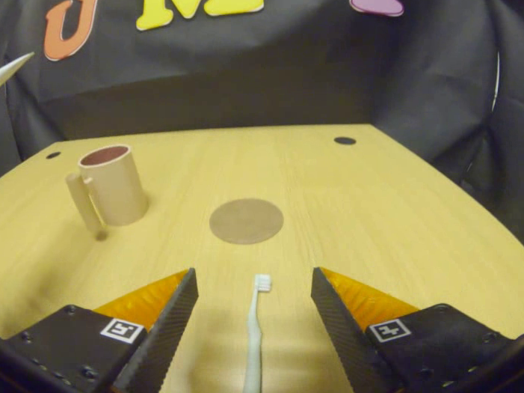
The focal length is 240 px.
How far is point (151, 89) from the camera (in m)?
0.589
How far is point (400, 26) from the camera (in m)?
0.443
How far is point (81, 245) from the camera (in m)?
0.233
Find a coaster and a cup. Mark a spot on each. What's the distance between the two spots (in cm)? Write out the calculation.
Coaster: pixel (246, 220), depth ~ 29.3 cm
Cup: pixel (107, 190), depth ~ 24.6 cm
Gap across the image ~ 17.0 cm
Depth gap = 29.3 - 24.6 = 4.7 cm
Straight-line distance = sqrt(gap across the image**2 + depth gap**2) = sqrt(17.0**2 + 4.7**2) = 17.6 cm
